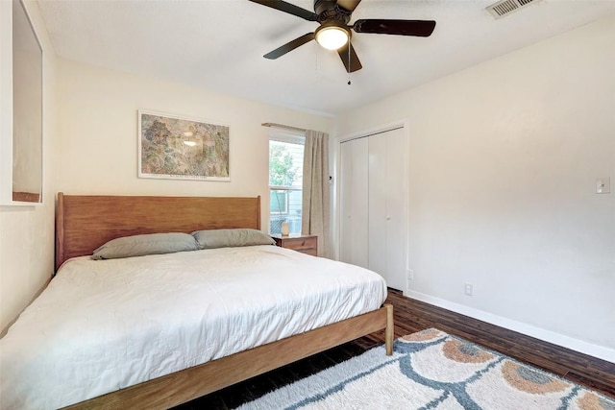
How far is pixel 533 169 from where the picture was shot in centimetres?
245

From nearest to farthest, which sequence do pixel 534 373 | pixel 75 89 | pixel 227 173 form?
pixel 534 373, pixel 75 89, pixel 227 173

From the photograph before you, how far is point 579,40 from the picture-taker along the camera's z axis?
2.21m

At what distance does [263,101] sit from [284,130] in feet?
1.57

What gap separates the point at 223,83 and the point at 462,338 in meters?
3.44

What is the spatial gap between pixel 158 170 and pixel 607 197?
3.97 m

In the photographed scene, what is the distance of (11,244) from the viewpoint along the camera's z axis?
1.46 meters

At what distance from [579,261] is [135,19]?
3.80m

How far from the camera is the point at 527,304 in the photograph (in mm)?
2488

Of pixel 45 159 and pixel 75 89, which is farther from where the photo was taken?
pixel 75 89

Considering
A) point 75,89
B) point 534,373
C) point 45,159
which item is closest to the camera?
point 534,373

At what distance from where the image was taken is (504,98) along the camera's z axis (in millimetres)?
2633

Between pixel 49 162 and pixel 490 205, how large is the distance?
12.7 feet

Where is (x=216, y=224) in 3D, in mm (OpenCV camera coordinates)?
(-1074, 227, 3426)

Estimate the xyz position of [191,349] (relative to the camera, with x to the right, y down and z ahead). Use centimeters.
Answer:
(-52, 65, 130)

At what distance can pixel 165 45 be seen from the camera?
2.48 m

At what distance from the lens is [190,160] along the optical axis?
11.0 ft

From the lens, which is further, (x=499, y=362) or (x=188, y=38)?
(x=188, y=38)

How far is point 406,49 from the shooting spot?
99.2 inches

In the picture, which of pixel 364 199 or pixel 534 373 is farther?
pixel 364 199

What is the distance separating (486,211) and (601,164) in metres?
0.86

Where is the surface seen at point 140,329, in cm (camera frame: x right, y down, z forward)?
(-69, 52, 120)

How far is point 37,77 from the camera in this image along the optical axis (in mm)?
1897
